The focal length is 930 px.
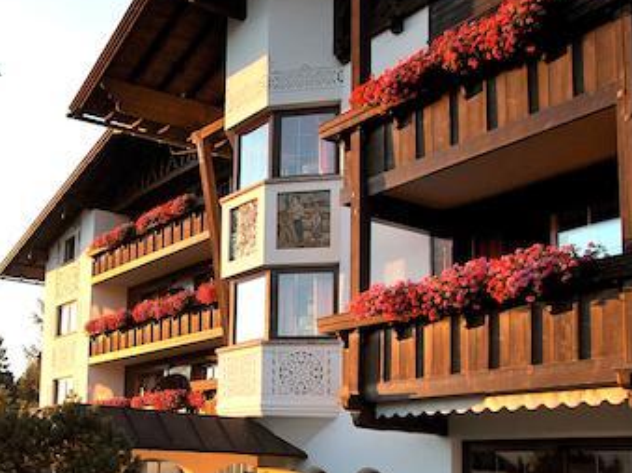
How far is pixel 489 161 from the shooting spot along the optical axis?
1223 cm

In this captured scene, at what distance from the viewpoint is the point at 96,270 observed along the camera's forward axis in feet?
92.1

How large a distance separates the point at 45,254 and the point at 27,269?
1645 mm

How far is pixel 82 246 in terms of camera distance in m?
30.7

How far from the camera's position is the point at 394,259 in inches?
631

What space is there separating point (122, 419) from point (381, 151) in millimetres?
7625

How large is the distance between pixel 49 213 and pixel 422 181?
2067cm

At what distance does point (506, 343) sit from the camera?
432 inches

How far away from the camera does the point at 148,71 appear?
22.7 metres

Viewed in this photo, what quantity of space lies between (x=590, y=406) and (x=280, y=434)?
7.17 meters

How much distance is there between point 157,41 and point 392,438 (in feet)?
35.9

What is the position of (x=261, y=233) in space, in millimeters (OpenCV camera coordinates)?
(-1104, -34, 18033)

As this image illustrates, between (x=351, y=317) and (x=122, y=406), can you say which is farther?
(x=122, y=406)

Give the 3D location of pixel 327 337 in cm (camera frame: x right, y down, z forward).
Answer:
(14, 193, 1772)

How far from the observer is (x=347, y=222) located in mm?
17993

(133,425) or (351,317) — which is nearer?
(351,317)

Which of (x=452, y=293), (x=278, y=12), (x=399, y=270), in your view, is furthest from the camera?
(x=278, y=12)

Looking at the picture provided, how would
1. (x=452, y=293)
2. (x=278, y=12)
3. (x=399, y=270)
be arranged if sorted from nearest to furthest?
(x=452, y=293) → (x=399, y=270) → (x=278, y=12)

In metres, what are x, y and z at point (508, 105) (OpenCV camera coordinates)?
(2.17, -1.52, 11.77)

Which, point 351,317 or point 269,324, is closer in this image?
point 351,317

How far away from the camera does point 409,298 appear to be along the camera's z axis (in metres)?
12.1

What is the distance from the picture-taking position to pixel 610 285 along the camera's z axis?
10070mm

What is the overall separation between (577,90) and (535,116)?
490 mm
